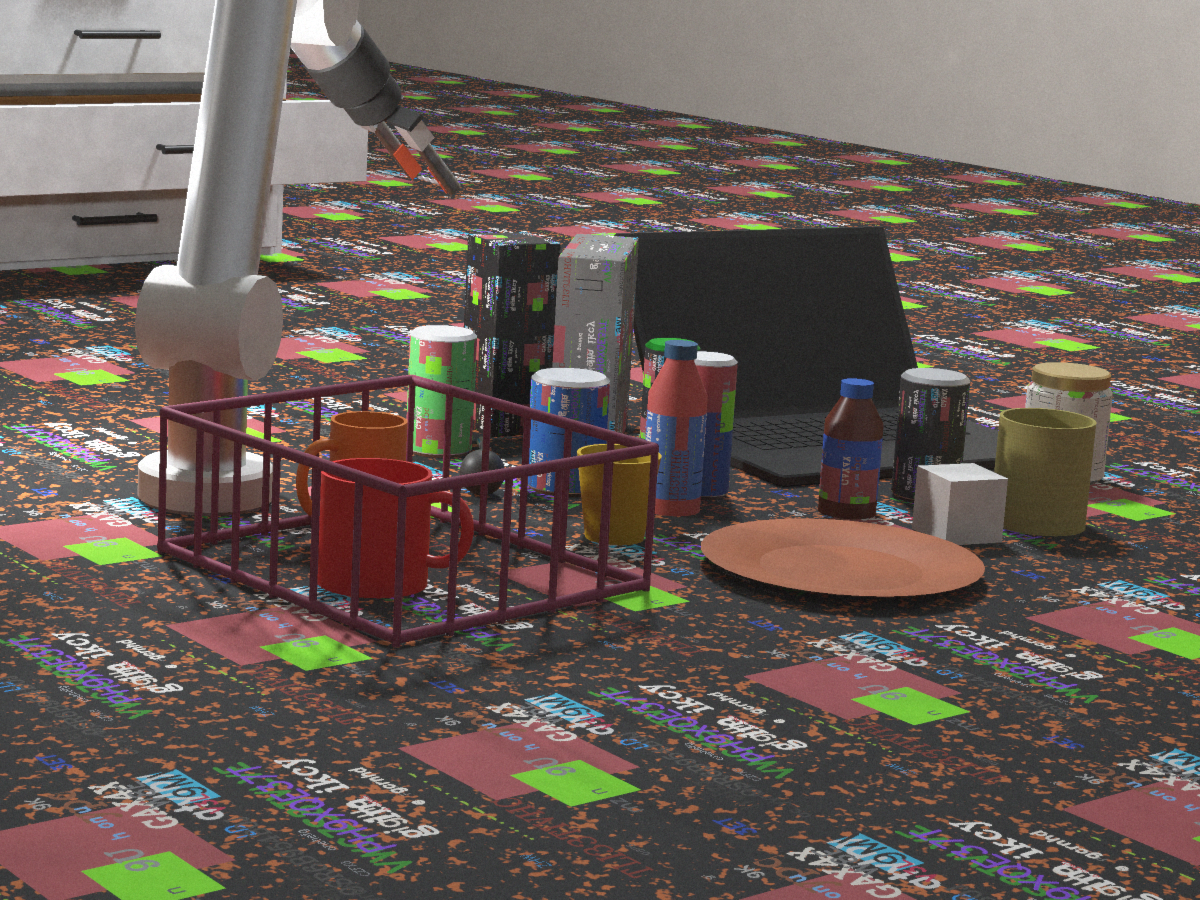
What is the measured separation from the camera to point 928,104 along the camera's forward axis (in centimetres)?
540.7

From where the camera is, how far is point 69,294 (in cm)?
327.7

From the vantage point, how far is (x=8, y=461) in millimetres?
2415

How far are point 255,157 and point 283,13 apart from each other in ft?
0.431

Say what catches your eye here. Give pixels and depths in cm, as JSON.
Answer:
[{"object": "can", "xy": [928, 424], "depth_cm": 243.7}, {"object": "box", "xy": [598, 313], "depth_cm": 253.1}]

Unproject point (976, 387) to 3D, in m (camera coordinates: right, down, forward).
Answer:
(0.444, -0.074, 3.030)

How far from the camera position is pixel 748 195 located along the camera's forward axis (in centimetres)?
462.8

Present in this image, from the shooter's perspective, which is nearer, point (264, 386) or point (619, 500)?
point (619, 500)

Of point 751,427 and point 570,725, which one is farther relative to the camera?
point 751,427

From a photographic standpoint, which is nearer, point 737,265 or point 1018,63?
point 737,265

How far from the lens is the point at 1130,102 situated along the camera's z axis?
4992mm

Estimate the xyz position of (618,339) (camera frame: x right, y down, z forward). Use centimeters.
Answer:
(1.8, -10.9, 253.5)

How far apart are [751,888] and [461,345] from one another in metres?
1.073

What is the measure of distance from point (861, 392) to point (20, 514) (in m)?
0.766

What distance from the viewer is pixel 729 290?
2777mm

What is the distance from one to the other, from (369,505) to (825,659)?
380mm

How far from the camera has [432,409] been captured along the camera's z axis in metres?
2.513

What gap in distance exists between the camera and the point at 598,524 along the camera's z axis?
7.374 ft
